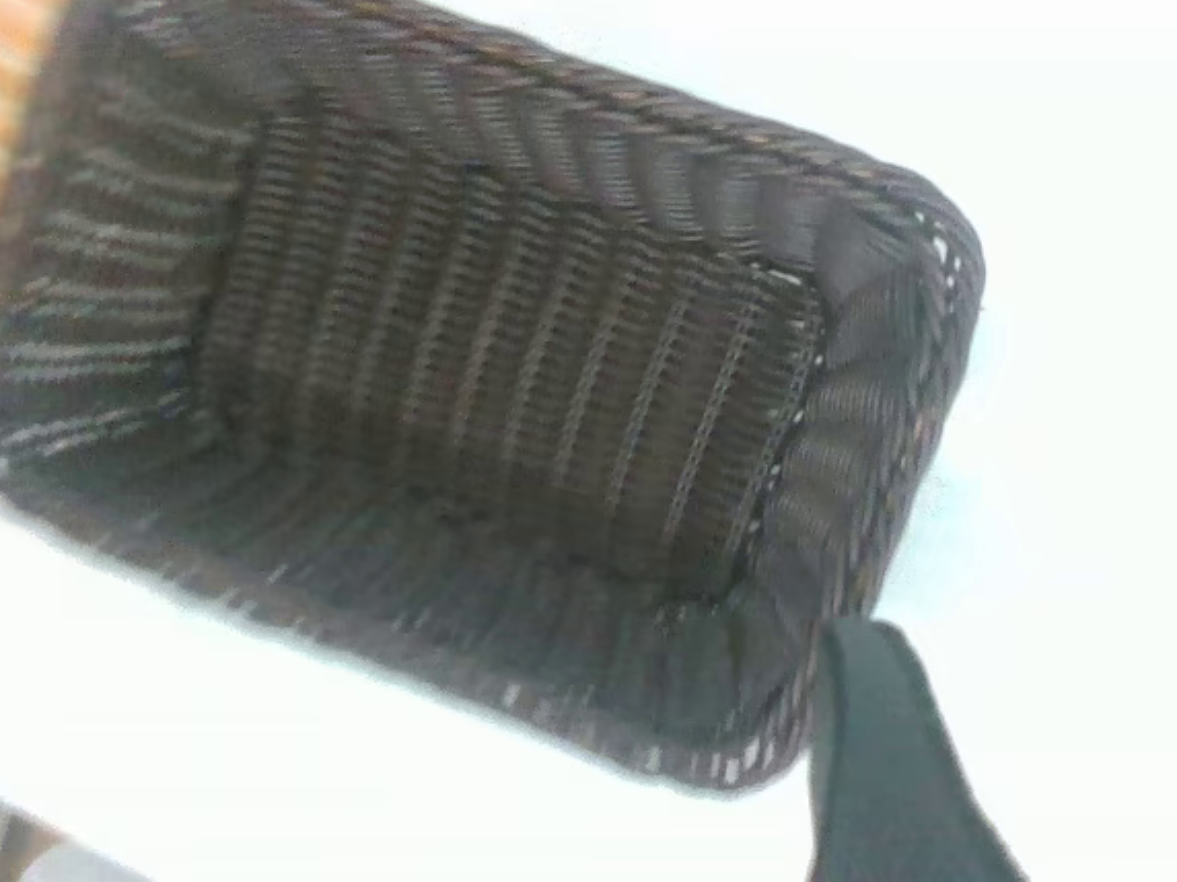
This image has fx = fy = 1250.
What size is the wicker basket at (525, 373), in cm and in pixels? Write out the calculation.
Actual size ≈ 28.7 cm
Edge pixels: (3, 192), (905, 517)
Size in the image = √((905 − 3)² + (517 − 192)²) = 959 px
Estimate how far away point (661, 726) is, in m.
0.383
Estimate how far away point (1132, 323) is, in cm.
44.0
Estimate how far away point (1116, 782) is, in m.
0.444
